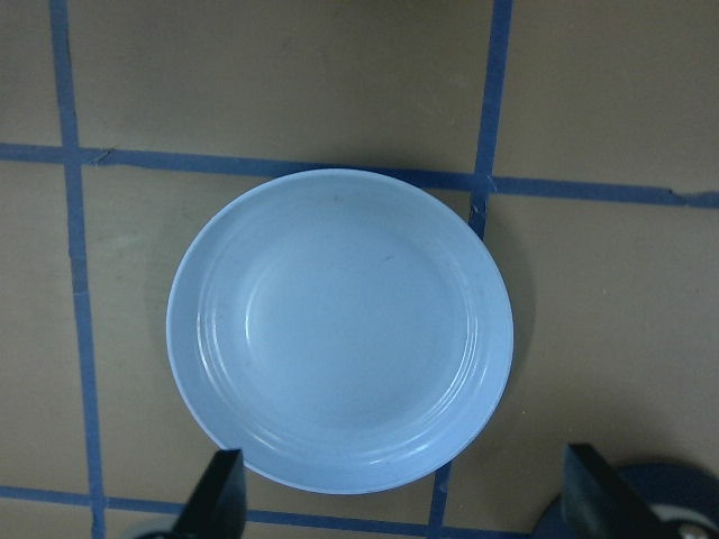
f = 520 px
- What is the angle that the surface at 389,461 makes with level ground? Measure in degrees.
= 28
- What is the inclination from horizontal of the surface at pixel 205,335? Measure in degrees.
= 25
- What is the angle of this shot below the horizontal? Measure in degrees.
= 74
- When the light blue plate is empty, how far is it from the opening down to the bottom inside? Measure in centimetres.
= 2.1
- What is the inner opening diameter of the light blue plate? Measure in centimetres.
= 19.2
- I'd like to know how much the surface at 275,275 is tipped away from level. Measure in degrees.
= 2
